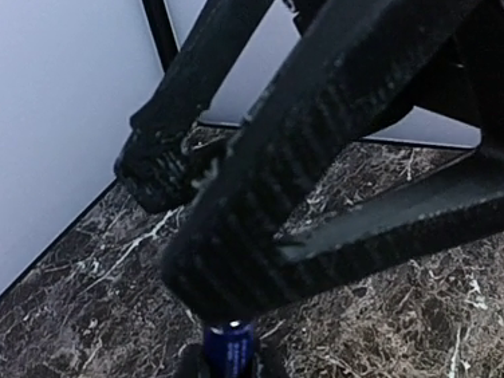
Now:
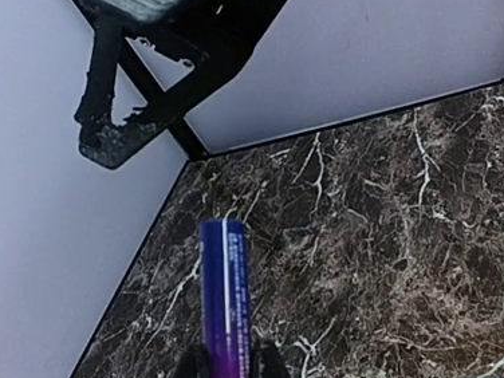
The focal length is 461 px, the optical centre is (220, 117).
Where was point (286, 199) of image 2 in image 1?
hidden
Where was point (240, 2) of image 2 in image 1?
moved
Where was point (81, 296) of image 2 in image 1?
[34, 220]
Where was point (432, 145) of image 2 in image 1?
hidden
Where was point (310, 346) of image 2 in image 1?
hidden
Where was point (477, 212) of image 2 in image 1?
[446, 266]
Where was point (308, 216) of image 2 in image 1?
hidden
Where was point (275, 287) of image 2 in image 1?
hidden
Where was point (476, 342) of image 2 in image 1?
out of view
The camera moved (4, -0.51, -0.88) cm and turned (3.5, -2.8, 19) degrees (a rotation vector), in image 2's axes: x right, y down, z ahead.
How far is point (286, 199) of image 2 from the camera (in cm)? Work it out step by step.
In image 1: hidden, so can't triangulate
Depth ≈ 68.6 cm
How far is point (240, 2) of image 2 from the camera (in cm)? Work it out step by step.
In image 1: it moved, so can't triangulate
Depth ≈ 16.9 cm
